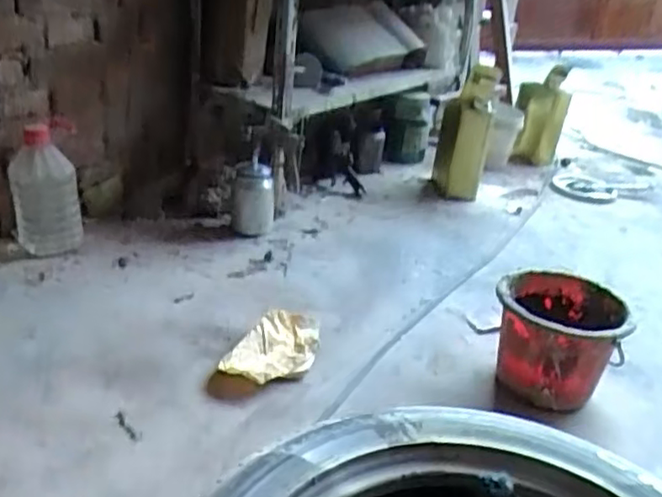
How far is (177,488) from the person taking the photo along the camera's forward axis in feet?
2.850

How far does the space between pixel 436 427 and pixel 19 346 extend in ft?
2.523

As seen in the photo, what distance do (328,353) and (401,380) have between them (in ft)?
0.457

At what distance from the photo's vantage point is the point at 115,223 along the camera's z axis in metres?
1.543

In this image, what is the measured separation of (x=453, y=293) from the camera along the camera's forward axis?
135.9cm

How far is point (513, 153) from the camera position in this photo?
204.2 centimetres

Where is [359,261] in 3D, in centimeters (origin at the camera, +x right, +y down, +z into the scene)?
(6.3, 2.8, 147.3)

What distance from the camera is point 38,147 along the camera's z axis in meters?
1.346

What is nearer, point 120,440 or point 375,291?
point 120,440

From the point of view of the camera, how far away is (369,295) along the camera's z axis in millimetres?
1345

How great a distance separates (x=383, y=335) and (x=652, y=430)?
1.510 feet

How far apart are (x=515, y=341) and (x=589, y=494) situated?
373 mm

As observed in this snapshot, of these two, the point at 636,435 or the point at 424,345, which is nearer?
the point at 636,435

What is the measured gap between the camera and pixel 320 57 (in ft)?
5.503

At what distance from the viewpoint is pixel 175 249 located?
4.802 ft

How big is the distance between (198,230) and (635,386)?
991 millimetres

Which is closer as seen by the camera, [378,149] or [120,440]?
[120,440]

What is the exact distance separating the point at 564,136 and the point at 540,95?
39.5cm

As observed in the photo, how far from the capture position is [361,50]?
178.8cm

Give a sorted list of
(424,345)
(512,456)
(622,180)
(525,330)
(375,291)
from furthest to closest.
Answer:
(622,180) > (375,291) > (424,345) > (525,330) > (512,456)

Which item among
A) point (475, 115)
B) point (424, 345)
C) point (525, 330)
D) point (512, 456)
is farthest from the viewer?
point (475, 115)

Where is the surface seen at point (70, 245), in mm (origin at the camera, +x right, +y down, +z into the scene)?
(-544, -6, 1412)

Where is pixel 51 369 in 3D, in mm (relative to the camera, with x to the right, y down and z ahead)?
(-461, 199, 1118)
